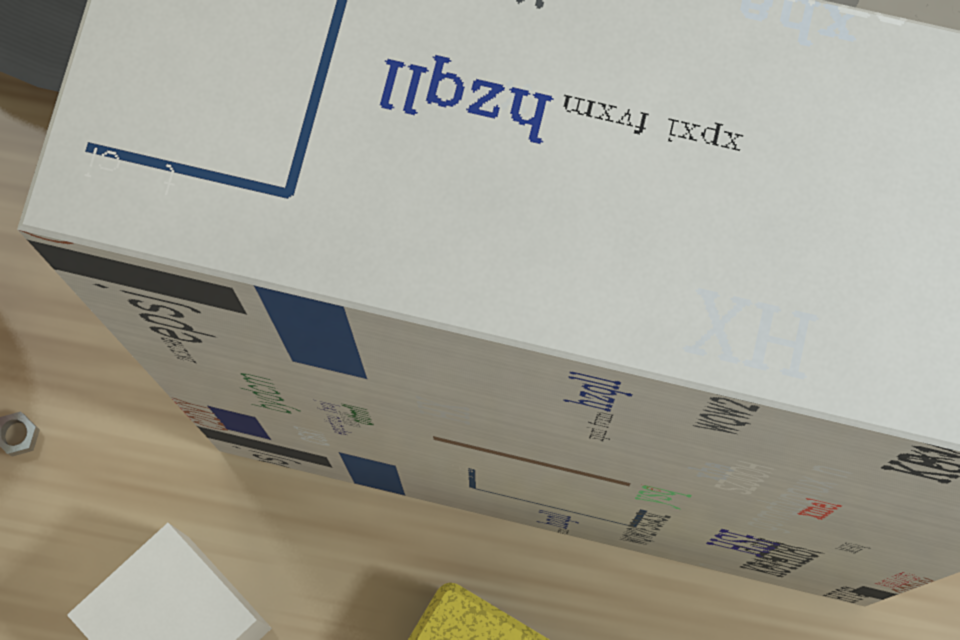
> Camera-to-nut at pixel 29,439 range in cm? Format: JSON
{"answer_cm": 46.4}
> Can you tell if the block at pixel 168,598 is more than 70 cm away from the camera? Format: JSON
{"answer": false}
> If I'm looking through this camera, how far away is point 496,22 in cm? Format: JSON
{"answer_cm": 27.2}
> Is point 93,623 at a shallower depth than point 341,359? Format: JSON
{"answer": false}
> What is the depth value of point 882,158 in cm? Format: JSON
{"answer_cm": 26.7}
> what depth is point 549,119 at
In cm, please. Format: JSON
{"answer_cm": 26.9}
> Is the separation between point 921,345 and the camera under 56 cm? Format: JSON
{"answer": true}
